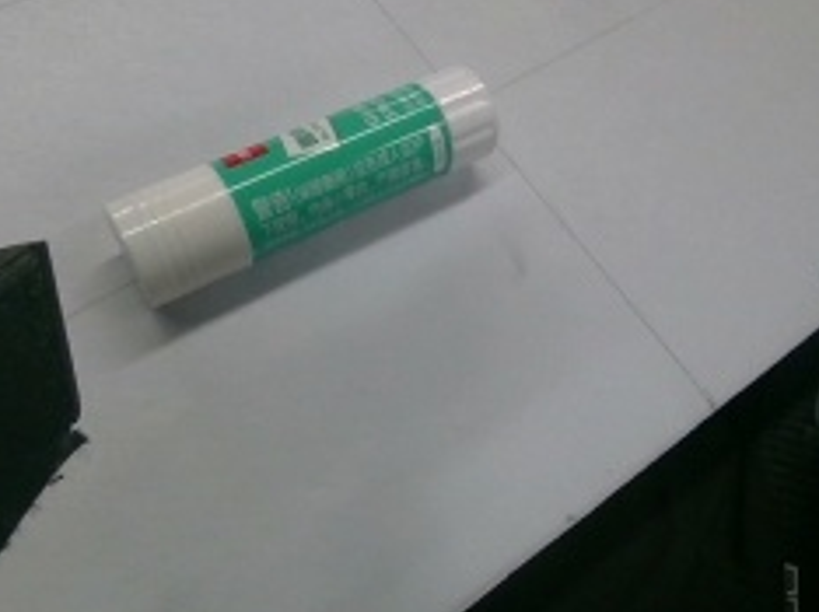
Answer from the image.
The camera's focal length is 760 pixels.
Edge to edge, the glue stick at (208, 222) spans 2 centimeters.
